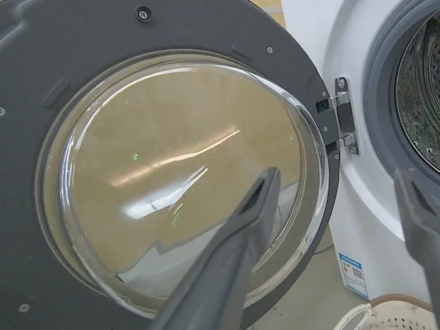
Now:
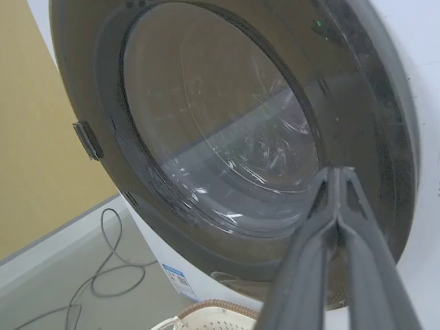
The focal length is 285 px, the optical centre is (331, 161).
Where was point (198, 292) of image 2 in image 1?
[372, 287]
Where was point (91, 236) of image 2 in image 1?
hidden
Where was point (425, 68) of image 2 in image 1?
out of view
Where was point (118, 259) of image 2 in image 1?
hidden
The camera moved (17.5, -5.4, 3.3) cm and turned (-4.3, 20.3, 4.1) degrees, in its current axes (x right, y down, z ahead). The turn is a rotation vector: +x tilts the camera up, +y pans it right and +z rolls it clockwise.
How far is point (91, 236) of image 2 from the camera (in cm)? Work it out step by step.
Match in image 1: hidden, so can't triangulate
Estimated depth: about 98.4 cm
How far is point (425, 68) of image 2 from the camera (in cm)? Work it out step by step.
Match in image 1: out of view, so can't triangulate
Estimated depth: about 21.6 cm
